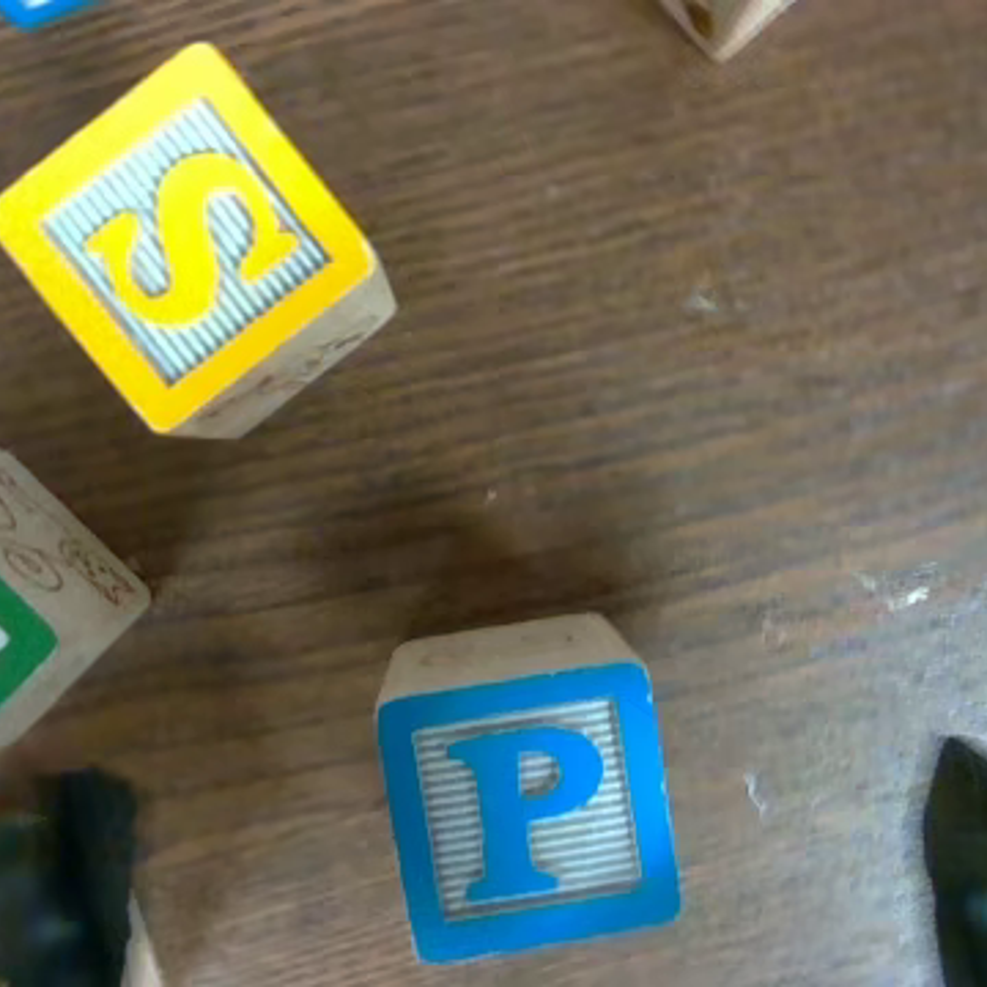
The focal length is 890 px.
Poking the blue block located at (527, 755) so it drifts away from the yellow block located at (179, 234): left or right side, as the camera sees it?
left
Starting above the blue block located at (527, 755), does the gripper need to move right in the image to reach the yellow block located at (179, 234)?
no
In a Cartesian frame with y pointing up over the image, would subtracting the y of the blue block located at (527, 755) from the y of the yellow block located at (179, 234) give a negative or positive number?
positive
